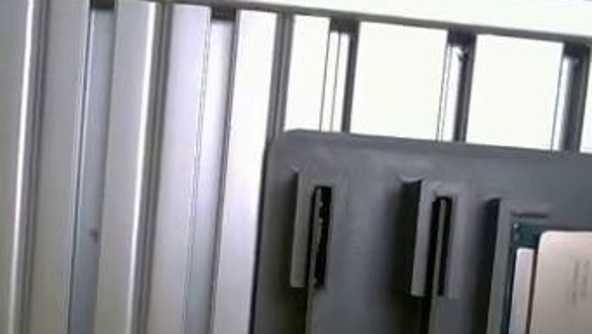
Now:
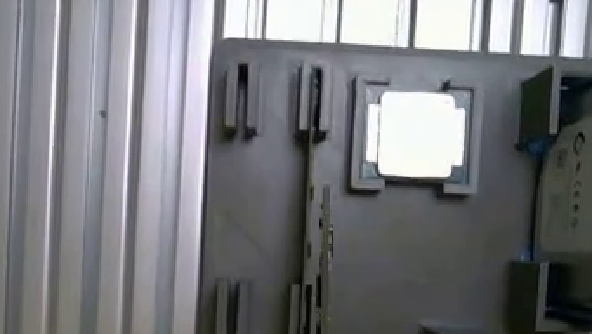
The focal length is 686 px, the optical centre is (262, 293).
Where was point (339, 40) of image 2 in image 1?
[465, 135]
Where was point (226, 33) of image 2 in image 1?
[290, 121]
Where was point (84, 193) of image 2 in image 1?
out of view
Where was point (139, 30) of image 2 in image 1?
[153, 109]
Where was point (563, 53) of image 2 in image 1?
out of view
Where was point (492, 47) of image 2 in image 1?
out of view
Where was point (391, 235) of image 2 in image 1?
out of view
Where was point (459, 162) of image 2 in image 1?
out of view
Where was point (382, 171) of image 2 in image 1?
out of view
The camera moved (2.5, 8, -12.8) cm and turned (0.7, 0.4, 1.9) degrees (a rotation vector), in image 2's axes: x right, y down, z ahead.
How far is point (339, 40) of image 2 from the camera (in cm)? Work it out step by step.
In image 1: (465, 135)
Lens distortion: small
Without the rotation = (465, 135) rotated by (-0.7, -0.4, -1.9) degrees = (454, 138)
Parallax in x = 454 - 339 = 115 px
Pixels from centre = 454 - 262 = 192 px
Depth = (focal length * move right - pixels from centre * move ahead) / parallax = (686 * 2.5 - 192 * (-12.8)) / 115 = (1715 - (-2457.6)) / 115 = 4172.6 / 115 = 36.3 cm
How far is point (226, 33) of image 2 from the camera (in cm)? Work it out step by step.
In image 1: (290, 121)
Lens distortion: small
Without the rotation = (290, 121) rotated by (-0.7, -0.4, -1.9) degrees = (280, 129)
Parallax in y = 129 - 33 = 96 px
Pixels from centre = 129 - 293 = -164 px
Depth = (focal length * move down - pixels from centre * move ahead) / parallax = (686 * 8 - (-164) * (-12.8)) / 96 = (5488 - 2099.2) / 96 = 3388.8 / 96 = 35.3 cm
